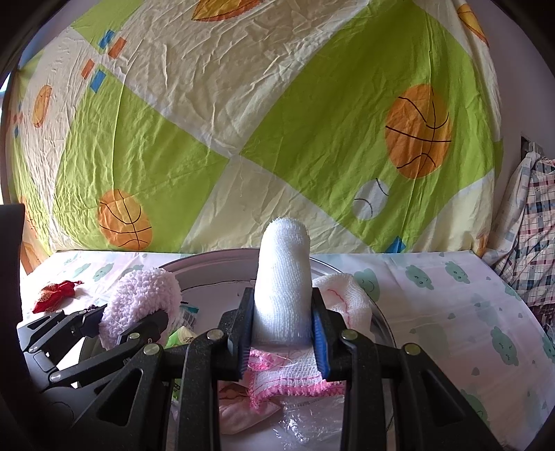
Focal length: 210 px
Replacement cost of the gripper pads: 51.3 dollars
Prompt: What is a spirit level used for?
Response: A spirit level is used to check whether a surface is perfectly horizontal or vertical.

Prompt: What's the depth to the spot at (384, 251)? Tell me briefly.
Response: Estimated at 35.6 centimetres.

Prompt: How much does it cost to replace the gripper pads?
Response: Replacing the gripper pads costs 51.3 dollars.

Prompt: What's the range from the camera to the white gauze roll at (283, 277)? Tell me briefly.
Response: 10.4 centimetres, roughly.

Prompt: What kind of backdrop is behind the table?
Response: Behind the table hangs a green and cream cloth with orange basketballs printed on it.

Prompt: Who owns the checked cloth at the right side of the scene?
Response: The photo doesn't show who owns it, so I can't tell.

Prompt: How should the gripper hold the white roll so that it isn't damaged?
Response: It should hold the roll gently around its sides, with just enough force to stop it slipping, so the soft material isn't crushed.

